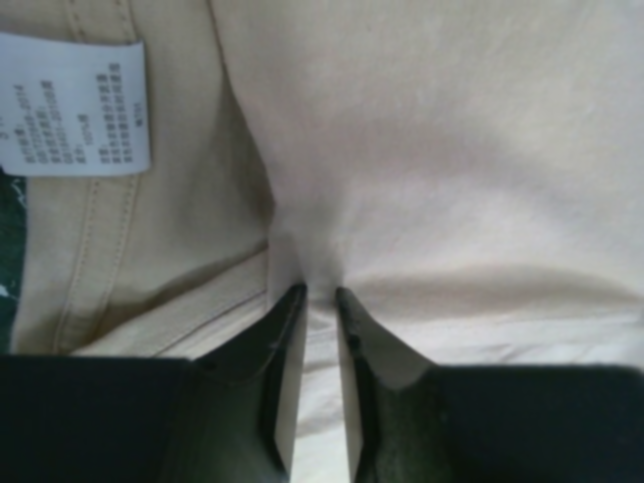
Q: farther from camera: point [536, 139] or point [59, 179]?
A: Point [536, 139].
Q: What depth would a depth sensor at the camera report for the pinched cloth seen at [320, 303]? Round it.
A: 6 in.
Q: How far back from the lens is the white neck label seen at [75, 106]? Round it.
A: 3 in.
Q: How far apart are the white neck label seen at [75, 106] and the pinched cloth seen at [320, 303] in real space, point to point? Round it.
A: 4 in.
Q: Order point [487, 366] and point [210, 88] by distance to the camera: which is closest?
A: Point [487, 366].
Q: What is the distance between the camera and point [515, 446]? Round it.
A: 1 in.
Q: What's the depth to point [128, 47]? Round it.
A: 3 in.
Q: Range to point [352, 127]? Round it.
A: 4 in.
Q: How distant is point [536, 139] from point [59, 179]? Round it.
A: 6 in.
